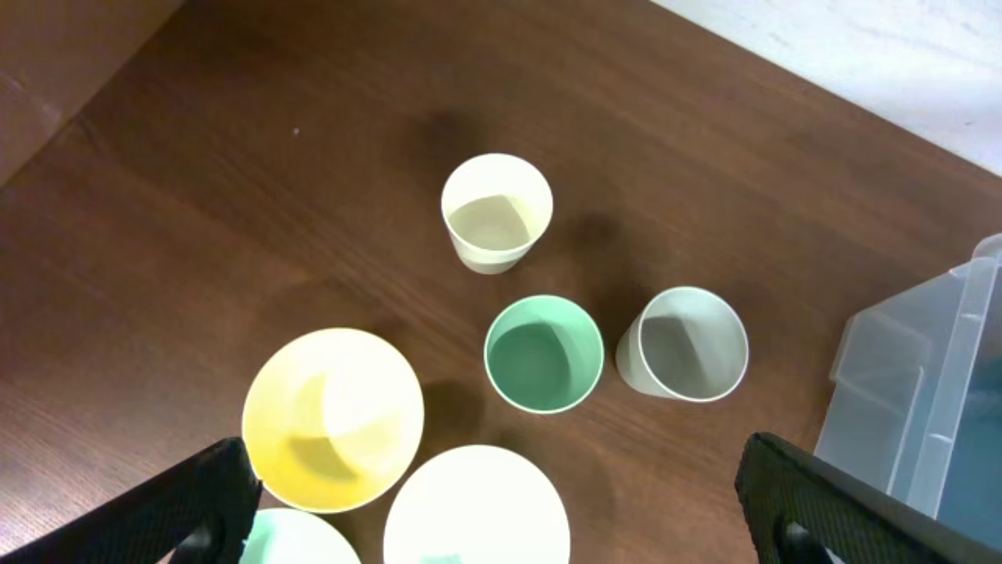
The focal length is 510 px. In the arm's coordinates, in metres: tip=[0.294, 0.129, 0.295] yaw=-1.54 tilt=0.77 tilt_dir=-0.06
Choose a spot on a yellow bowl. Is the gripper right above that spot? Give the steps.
Yellow bowl: at (335, 404)
Where the gripper would land: (466, 451)
Error right in the picture ≈ -0.099 m
Error up in the picture ≈ 0.032 m
Picture right, in the arm's axes = (cos(yaw), sin(yaw)) = (cos(-1.54), sin(-1.54)) = (0.031, -1.000)
Picture up, in the arm's axes = (-sin(yaw), cos(yaw)) = (1.000, 0.031)
Move = error right * picture right + error up * picture up = -0.099 * (0.031, -1.000) + 0.032 * (1.000, 0.031) = (0.029, 0.100) m
New position = tip + move = (0.294, 0.129) + (0.029, 0.100) = (0.323, 0.229) m
Length of the move = sqrt(0.029^2 + 0.100^2) = 0.104 m
Lined up (within 0.02 m)? 0.104 >= 0.02, so no
